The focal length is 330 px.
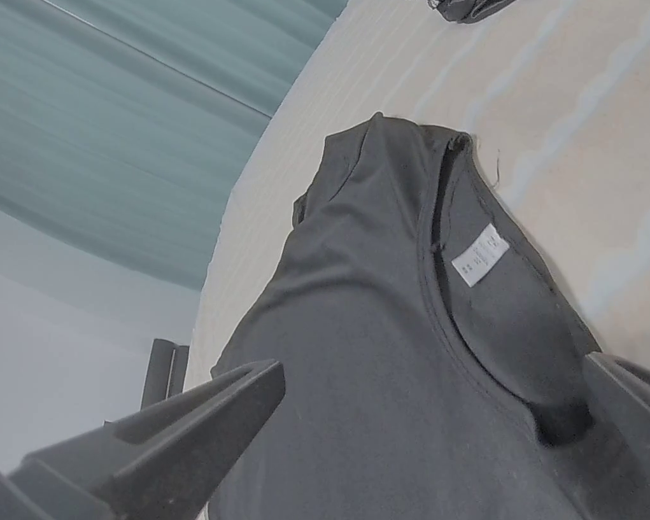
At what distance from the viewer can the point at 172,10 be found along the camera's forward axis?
1.25 m

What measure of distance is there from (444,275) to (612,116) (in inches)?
5.14

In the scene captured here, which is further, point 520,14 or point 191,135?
point 191,135

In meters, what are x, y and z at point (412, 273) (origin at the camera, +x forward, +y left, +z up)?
(0.216, -0.057, -0.010)

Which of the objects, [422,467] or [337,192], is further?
[337,192]

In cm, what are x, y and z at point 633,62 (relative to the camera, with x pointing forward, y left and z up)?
(9.8, -15.1, 9.7)

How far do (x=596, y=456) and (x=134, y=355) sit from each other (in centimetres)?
282.3

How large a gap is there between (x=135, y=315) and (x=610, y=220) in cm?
286.3

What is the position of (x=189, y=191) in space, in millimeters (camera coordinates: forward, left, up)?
(2047, 854, 391)

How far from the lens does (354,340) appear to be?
0.854 ft

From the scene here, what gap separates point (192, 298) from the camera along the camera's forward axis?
2777 mm

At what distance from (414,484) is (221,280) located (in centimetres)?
85.3

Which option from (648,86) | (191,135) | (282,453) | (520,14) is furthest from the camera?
(191,135)

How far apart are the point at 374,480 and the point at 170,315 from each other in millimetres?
2740

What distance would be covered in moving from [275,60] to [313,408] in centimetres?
158.5

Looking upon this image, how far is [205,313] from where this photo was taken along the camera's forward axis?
1053 millimetres

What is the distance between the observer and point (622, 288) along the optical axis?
3.82 inches

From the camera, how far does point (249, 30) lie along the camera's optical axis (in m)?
1.33

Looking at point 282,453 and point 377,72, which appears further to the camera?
point 377,72

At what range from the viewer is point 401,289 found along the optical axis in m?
0.22

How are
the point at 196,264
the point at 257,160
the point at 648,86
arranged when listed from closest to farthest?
the point at 648,86, the point at 257,160, the point at 196,264

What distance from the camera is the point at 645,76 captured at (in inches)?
3.64

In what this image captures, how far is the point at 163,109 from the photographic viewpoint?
1636 millimetres
